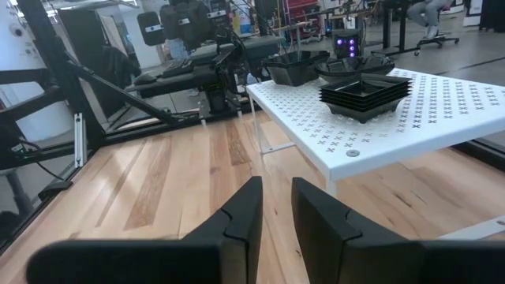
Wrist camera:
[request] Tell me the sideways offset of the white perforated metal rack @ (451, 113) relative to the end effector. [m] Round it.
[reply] 0.17 to the right
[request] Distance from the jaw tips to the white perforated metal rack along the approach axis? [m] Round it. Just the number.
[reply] 0.13
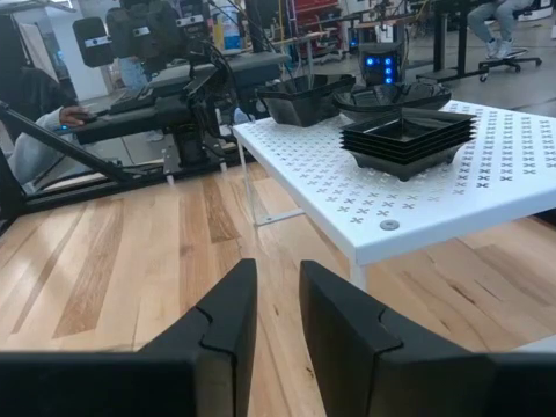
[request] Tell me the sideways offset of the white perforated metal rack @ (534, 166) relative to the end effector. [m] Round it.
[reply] 0.17 to the right
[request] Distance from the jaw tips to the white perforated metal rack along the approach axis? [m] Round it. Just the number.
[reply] 0.13
